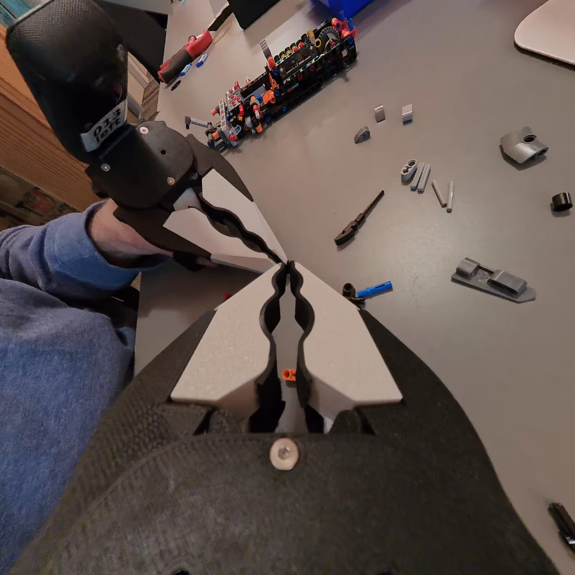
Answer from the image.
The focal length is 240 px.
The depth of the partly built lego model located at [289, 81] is 29.3 centimetres.
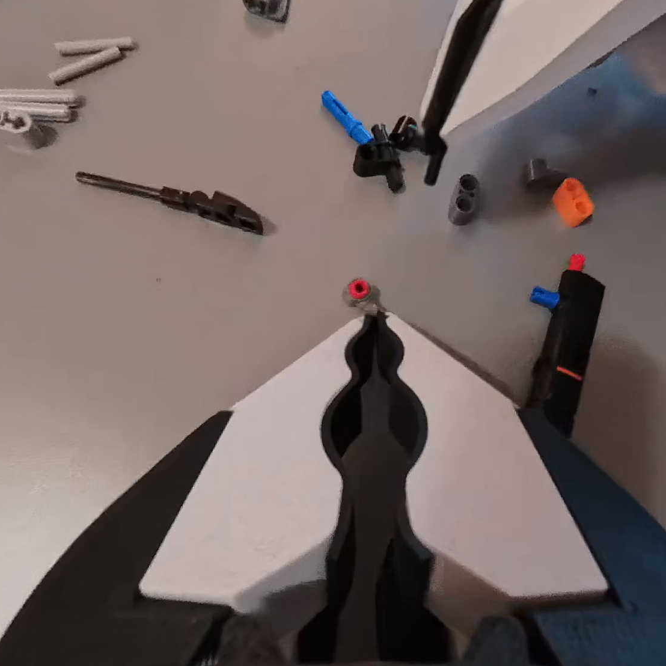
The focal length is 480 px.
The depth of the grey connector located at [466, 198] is 16.2 centimetres.
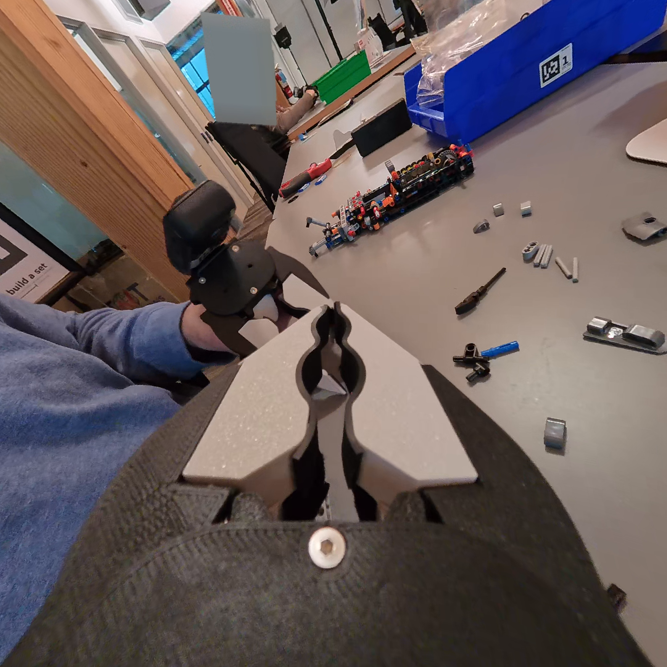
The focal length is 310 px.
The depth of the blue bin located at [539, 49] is 40.0 centimetres.
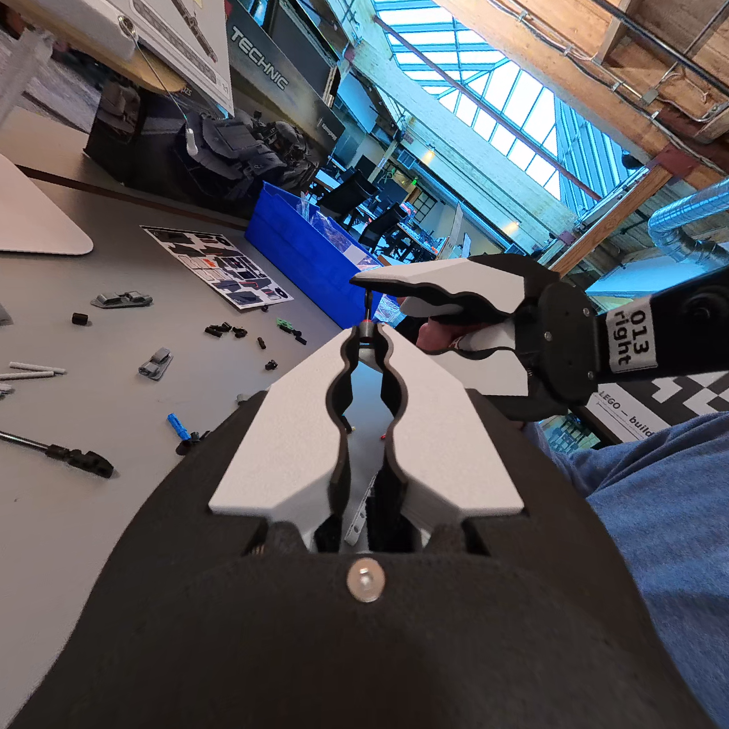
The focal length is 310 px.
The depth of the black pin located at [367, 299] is 15.4 centimetres.
